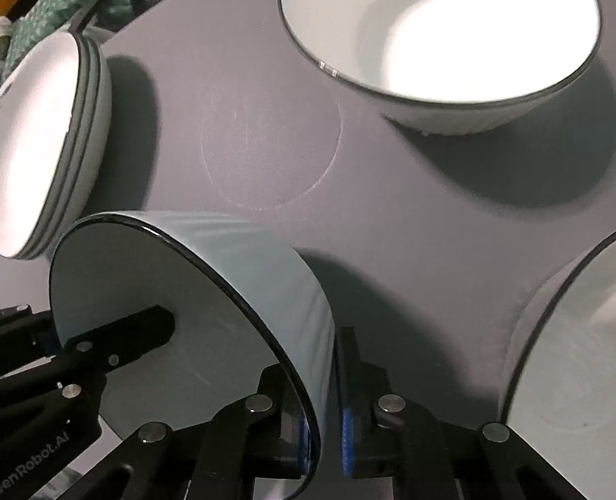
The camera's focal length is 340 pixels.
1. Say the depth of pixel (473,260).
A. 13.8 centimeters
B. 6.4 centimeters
A. 13.8 centimeters
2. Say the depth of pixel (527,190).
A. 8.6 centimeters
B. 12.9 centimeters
B. 12.9 centimeters
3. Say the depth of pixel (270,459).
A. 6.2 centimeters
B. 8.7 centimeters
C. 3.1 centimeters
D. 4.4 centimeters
A. 6.2 centimeters
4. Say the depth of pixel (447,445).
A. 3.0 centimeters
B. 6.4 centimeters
B. 6.4 centimeters
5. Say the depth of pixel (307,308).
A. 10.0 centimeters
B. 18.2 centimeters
A. 10.0 centimeters
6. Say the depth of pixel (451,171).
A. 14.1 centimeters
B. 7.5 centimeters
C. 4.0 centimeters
A. 14.1 centimeters
